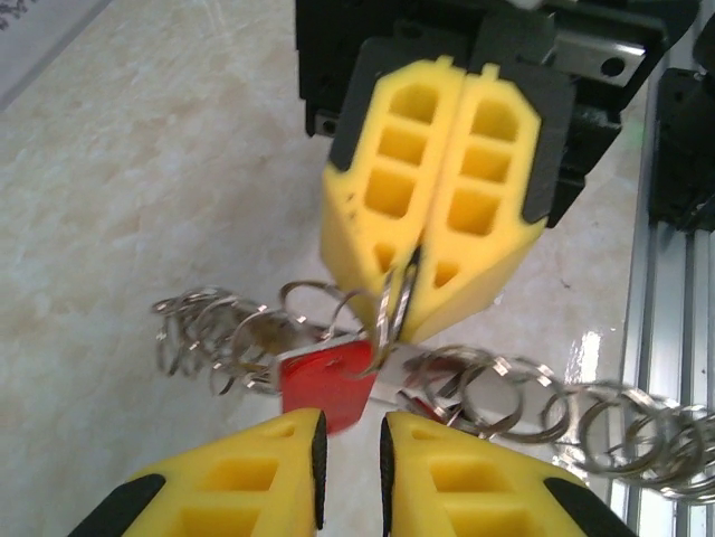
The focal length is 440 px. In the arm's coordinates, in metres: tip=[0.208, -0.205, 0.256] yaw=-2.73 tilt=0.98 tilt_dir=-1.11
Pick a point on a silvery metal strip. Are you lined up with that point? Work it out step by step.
Silvery metal strip: at (668, 341)
Going straight down, the gripper lands at: (375, 496)
Gap right in the picture ≈ 0.229 m
Gap up in the picture ≈ 0.108 m
Picture right, in the arm's axes = (cos(yaw), sin(yaw)) = (cos(-2.73), sin(-2.73)) = (-0.916, -0.400)
Picture up, in the arm's axes = (-sin(yaw), cos(yaw)) = (0.400, -0.916)
Move = gap right × picture right + gap up × picture up = 0.229 × (-0.916, -0.400) + 0.108 × (0.400, -0.916) = (-0.167, -0.191) m
New position = tip + move = (0.208, -0.205) + (-0.167, -0.191) = (0.041, -0.396) m
Length of the move = √((-0.167)² + (-0.191)²) = 0.254 m
Lined up (within 0.02 m)? 0.254 ≥ 0.02, so no
